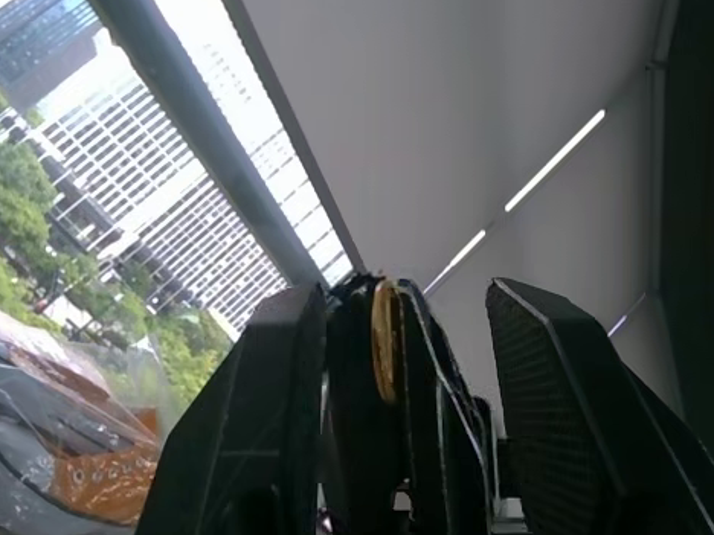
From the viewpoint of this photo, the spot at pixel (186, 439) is 67 millimeters away.
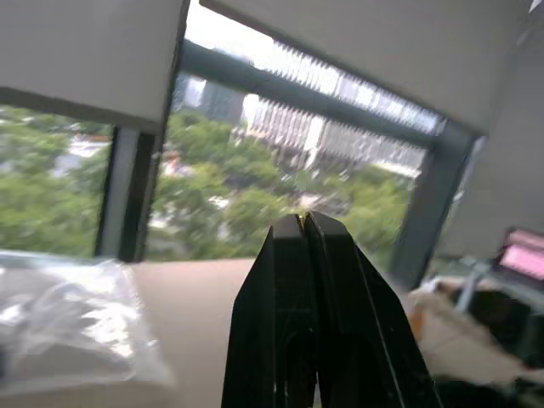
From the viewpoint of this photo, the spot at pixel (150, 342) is 352 millimeters away.
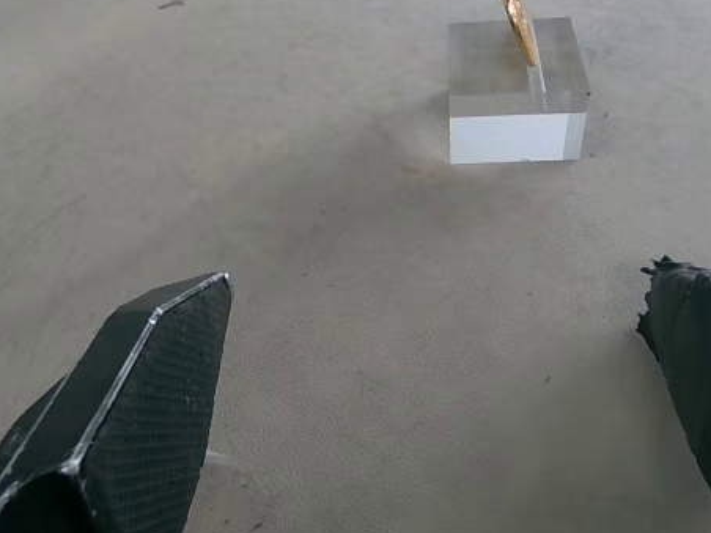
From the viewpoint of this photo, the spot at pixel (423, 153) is 143 millimeters away.
